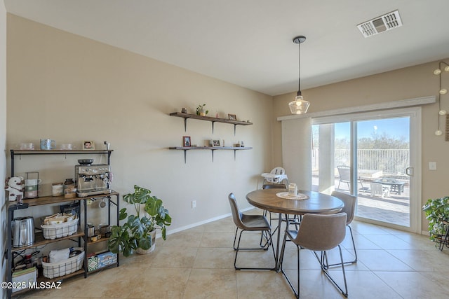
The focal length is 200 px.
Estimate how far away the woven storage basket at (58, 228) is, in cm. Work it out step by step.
Opposite edges: (43, 233), (78, 226)
True size ≈ 34.6 cm
Size in pixels = √((78 − 43)² + (233 − 226)²) = 36 px
Distance from the camera = focal length × true size ÷ size in pixels = 200 × 34.6 ÷ 36 = 192.2 cm
